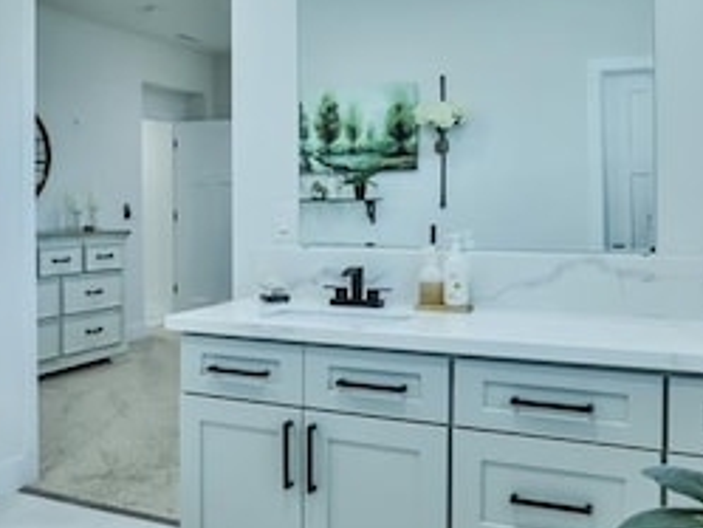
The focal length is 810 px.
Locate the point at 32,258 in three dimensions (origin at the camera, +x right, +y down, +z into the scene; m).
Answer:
(-1.47, -0.03, 3.53)

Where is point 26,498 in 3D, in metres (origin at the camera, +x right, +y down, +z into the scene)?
(-1.41, 1.01, 3.39)

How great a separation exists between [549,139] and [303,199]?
81cm

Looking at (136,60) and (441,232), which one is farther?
(136,60)

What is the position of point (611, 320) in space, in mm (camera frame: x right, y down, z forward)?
(702, 149, 2425)

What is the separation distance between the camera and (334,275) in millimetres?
2765

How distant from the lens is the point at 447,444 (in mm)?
2093

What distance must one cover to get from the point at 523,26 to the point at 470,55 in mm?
178

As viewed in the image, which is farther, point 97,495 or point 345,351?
point 97,495

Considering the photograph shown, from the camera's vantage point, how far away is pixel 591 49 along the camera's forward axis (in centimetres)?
251

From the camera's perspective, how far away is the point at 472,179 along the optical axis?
8.73ft

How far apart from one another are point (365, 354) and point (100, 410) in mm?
3144

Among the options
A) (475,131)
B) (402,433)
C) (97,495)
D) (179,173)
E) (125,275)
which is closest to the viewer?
(402,433)

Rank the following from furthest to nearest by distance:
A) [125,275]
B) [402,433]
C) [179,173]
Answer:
1. [179,173]
2. [125,275]
3. [402,433]

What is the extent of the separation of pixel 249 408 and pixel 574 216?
112cm

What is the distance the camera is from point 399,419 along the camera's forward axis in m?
2.14

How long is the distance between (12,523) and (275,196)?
66.4 inches

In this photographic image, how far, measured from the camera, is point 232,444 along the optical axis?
231cm

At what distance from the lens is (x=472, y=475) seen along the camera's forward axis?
2.07m

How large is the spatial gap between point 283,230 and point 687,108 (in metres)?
1.27

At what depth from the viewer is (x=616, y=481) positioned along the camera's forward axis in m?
1.97

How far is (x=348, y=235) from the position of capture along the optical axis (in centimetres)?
277

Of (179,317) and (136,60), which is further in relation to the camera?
(136,60)
